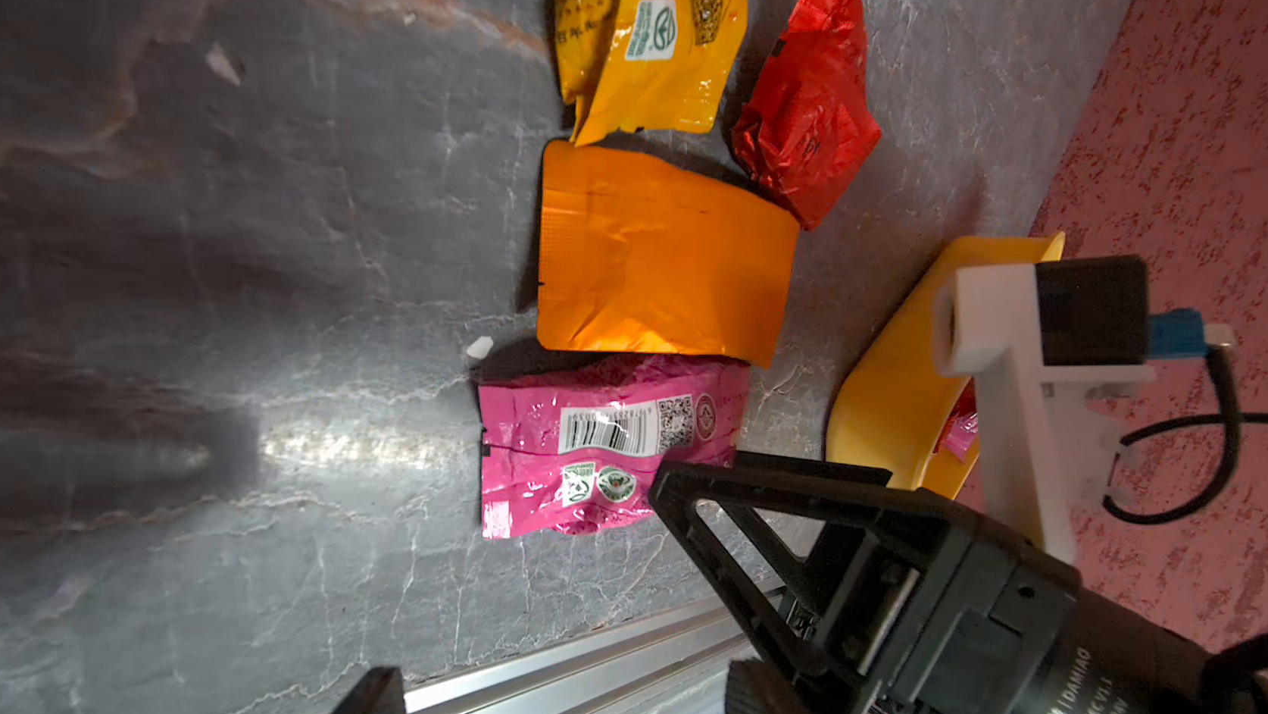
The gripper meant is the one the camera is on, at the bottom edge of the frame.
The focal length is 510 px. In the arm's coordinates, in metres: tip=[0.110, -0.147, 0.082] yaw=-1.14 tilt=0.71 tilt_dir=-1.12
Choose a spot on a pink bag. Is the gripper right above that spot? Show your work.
Pink bag: at (584, 429)
Where the gripper would land: (395, 495)
Gap right in the picture ≈ 0.057 m
Gap up in the picture ≈ 0.007 m
Picture right, in the arm's axes = (cos(yaw), sin(yaw)) = (cos(-1.14), sin(-1.14)) = (0.418, -0.909)
Picture up, in the arm's axes = (-sin(yaw), cos(yaw)) = (0.909, 0.418)
Move = gap right * picture right + gap up * picture up = 0.057 * (0.418, -0.909) + 0.007 * (0.909, 0.418) = (0.030, -0.049) m
Goal = tip + move = (0.110, -0.147) + (0.030, -0.049) = (0.140, -0.196) m
Distance to move = sqrt(0.030^2 + (-0.049)^2) = 0.057 m
Lined up (within 0.02 m)? 0.057 >= 0.02, so no
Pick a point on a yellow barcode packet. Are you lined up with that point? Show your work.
Yellow barcode packet: at (650, 6)
Where the gripper would land: (395, 495)
Gap right in the picture ≈ 0.068 m
Gap up in the picture ≈ 0.112 m
Picture right, in the arm's axes = (cos(yaw), sin(yaw)) = (cos(-1.14), sin(-1.14)) = (0.418, -0.909)
Picture up, in the arm's axes = (-sin(yaw), cos(yaw)) = (0.909, 0.418)
Move = gap right * picture right + gap up * picture up = 0.068 * (0.418, -0.909) + 0.112 * (0.909, 0.418) = (0.130, -0.015) m
Goal = tip + move = (0.110, -0.147) + (0.130, -0.015) = (0.240, -0.162) m
Distance to move = sqrt(0.130^2 + (-0.015)^2) = 0.131 m
Lined up (within 0.02 m)? 0.131 >= 0.02, so no
